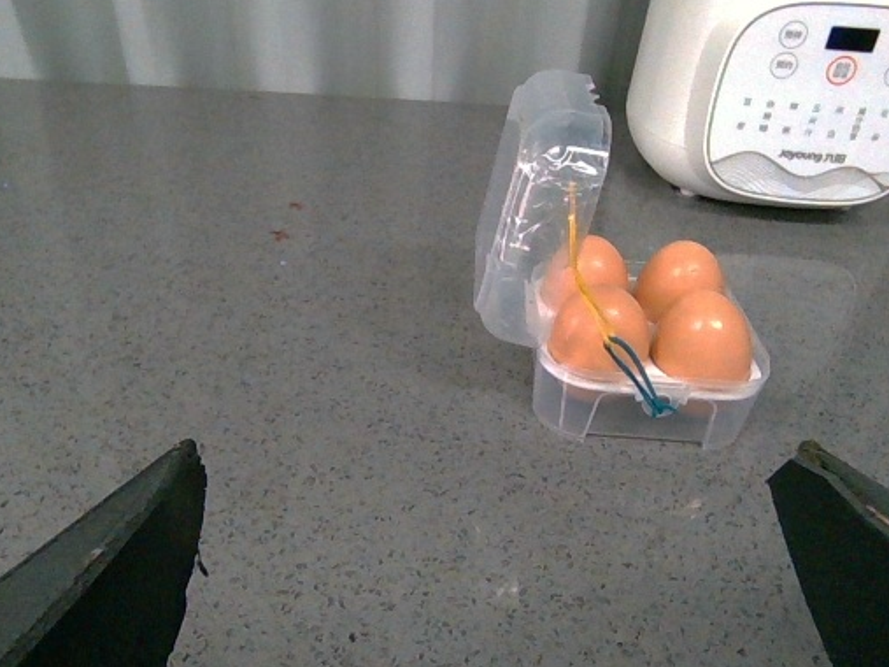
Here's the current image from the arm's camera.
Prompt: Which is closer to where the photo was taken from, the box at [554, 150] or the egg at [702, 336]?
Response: the box

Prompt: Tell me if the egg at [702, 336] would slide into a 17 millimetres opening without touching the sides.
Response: no

